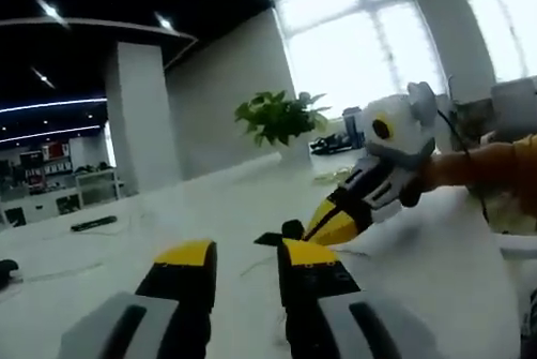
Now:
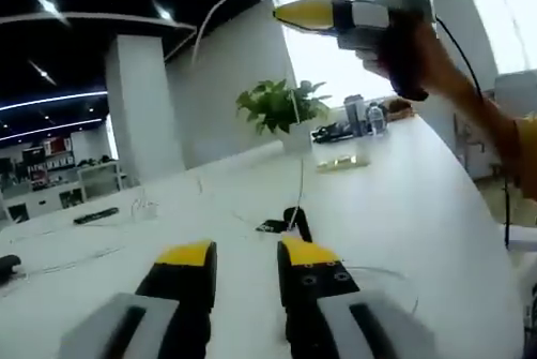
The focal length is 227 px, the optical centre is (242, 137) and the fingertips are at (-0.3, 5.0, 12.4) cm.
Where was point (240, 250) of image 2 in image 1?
[239, 258]
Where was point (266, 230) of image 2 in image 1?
[265, 243]
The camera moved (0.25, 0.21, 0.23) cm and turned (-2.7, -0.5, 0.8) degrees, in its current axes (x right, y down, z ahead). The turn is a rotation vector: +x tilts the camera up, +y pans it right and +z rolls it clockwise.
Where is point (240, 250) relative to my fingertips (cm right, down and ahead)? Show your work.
Same point in image 1: (239, 258)
Lens distortion: too large to triangulate
Depth ~ 25.7 cm
Right of the camera ~ -0.3 cm
Down from the camera ~ 13.9 cm
From the fingertips = (right, down, depth) - fingertips = (-0.3, 13.9, 25.7) - (-0.3, 5.0, 12.4) = (0.0, 8.9, 13.3) cm
Is that point where the fingertips would close? no
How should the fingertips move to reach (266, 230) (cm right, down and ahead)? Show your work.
Same point in image 1: (265, 243)
Lens distortion: small
Corrected for the turn = (265, 243) rotated by (2.7, 0.5, -0.8) degrees = (268, 230)
Parallax in x = 268 - 266 = 2 px, too small to triangulate
Depth ~ 29.8 cm
Right of the camera ~ 3.4 cm
Down from the camera ~ 13.0 cm
From the fingertips = (right, down, depth) - fingertips = (3.4, 13.0, 29.8) - (-0.3, 5.0, 12.4) = (3.7, 8.0, 17.4) cm
Is that point where the fingertips would close? no
